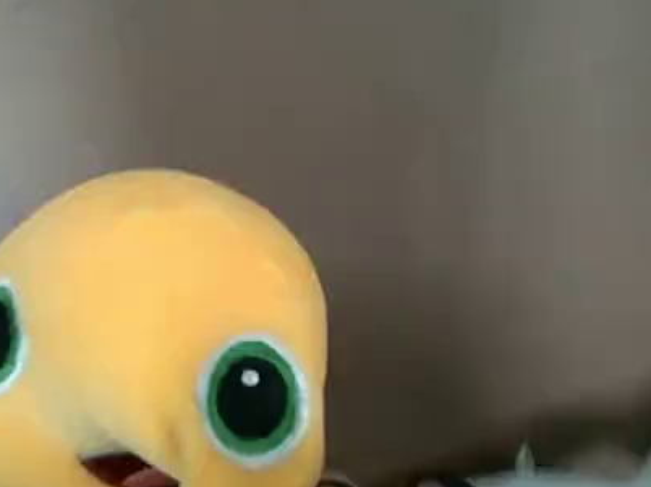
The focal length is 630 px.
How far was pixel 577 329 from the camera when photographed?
0.332 meters

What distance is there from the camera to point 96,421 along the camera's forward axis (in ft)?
0.327

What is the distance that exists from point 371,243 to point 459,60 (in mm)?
90

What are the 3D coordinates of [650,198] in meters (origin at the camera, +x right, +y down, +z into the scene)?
(0.154, -0.022, 0.311)

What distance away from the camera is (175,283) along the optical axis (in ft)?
0.334

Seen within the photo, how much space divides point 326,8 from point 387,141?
0.063m

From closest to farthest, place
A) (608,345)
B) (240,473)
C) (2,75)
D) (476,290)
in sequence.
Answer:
(240,473) → (2,75) → (476,290) → (608,345)

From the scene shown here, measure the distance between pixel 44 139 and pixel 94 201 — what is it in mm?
177

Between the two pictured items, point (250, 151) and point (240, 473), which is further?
point (250, 151)

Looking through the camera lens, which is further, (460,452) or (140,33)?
(460,452)

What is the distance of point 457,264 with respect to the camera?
0.310 meters

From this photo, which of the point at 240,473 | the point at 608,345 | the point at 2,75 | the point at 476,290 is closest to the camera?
the point at 240,473

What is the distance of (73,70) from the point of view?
257 mm

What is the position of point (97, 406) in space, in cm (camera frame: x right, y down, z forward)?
(-3.7, 2.6, 9.8)

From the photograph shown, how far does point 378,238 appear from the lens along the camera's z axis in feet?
0.986

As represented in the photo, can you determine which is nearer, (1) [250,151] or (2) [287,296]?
(2) [287,296]

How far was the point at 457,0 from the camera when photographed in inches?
10.64

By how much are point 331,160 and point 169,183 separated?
17.5 centimetres

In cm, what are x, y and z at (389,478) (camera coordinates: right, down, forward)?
(3.4, 12.8, 34.7)

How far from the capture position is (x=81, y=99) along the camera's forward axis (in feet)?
0.856

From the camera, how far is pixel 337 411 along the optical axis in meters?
0.328

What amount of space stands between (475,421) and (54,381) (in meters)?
0.280
